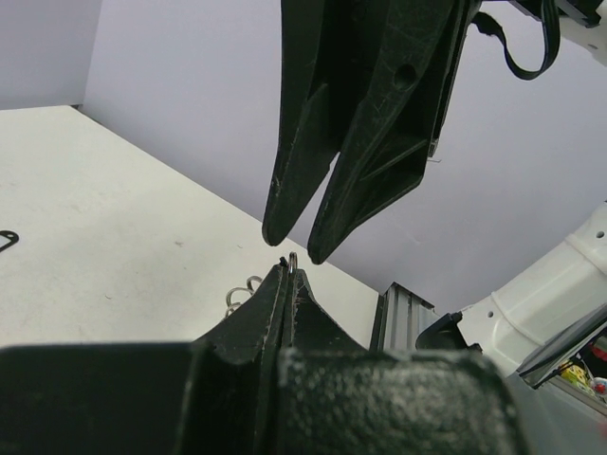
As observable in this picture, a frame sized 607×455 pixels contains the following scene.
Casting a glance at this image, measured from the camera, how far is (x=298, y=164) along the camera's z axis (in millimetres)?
157

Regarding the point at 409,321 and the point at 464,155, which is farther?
the point at 409,321

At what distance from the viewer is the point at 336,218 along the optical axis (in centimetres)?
15.1

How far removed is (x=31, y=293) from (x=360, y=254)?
1.729ft

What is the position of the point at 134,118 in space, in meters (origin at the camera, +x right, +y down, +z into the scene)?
(-0.337, -0.227, 0.747)

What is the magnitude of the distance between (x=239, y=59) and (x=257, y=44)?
0.042m

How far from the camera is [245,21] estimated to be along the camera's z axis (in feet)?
2.053

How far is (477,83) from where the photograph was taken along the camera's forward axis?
0.570m

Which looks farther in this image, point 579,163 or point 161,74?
point 161,74

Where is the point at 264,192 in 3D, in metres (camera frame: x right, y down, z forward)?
(-0.073, -0.076, 0.732)

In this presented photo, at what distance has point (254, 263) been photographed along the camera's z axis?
582mm

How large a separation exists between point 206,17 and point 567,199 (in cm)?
67.5

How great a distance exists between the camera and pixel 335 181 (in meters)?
0.150

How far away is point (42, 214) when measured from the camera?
18.13 inches

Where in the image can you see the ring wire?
(292,258)

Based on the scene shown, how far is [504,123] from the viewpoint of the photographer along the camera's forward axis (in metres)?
0.580

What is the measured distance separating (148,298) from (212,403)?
1.410 feet

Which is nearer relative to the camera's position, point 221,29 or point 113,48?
point 221,29
